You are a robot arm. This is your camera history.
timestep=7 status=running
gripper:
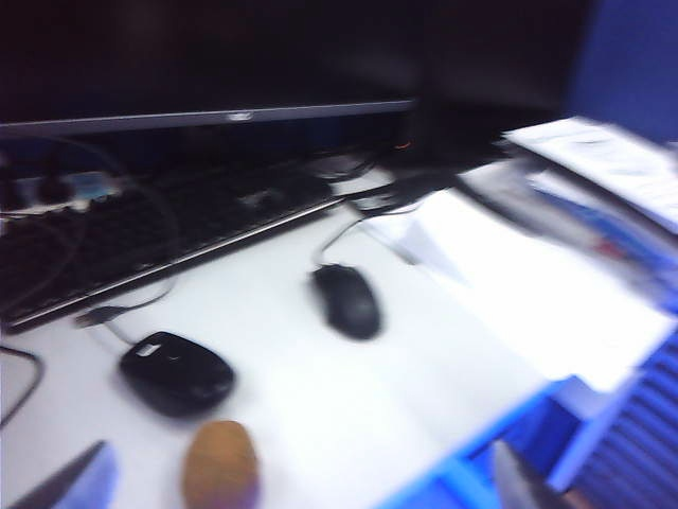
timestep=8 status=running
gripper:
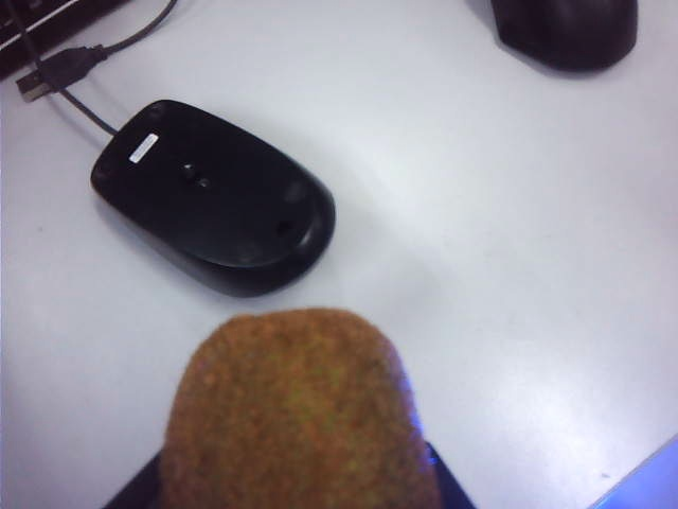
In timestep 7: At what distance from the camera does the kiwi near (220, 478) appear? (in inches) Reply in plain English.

The camera is separated from the kiwi near (220, 478) by 11.9 inches.

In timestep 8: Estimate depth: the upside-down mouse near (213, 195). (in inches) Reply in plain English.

Measured from the camera, the upside-down mouse near (213, 195) is 6.7 inches away.

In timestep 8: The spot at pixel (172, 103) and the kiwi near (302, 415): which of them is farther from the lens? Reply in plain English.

For the spot at pixel (172, 103) versus the kiwi near (302, 415), the deeper object is the spot at pixel (172, 103).

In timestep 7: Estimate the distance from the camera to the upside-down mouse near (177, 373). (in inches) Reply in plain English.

As far as I can tell, the upside-down mouse near (177, 373) is 15.1 inches from the camera.

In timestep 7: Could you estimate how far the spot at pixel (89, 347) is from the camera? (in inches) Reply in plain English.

As far as I can tell, the spot at pixel (89, 347) is 17.5 inches from the camera.

